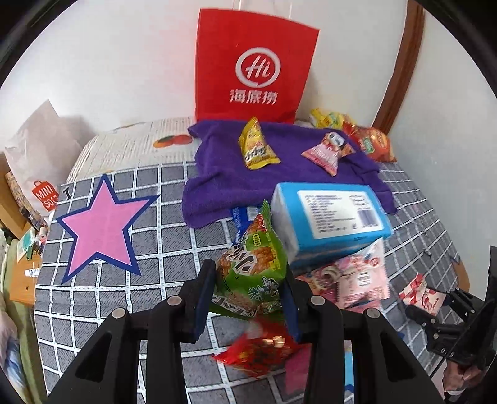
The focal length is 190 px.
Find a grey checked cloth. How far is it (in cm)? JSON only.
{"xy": [161, 199], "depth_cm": 25.5}
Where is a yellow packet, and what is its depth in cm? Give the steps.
Position in the image: (256, 146)
Opposite edges: (241, 154), (265, 140)
Span in the image = sqrt((265 - 241)^2 + (154 - 140)^2) = 28 px
Physical span ≈ 4.7 cm
Depth = focal length * physical span / span in the image = 190 * 4.7 / 28 = 31.9 cm
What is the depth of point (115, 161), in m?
0.297
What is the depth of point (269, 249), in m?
0.105
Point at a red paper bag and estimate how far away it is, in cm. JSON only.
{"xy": [252, 65], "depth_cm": 26.8}
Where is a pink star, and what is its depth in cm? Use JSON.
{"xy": [99, 227], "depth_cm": 21.2}
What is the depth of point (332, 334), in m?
0.055
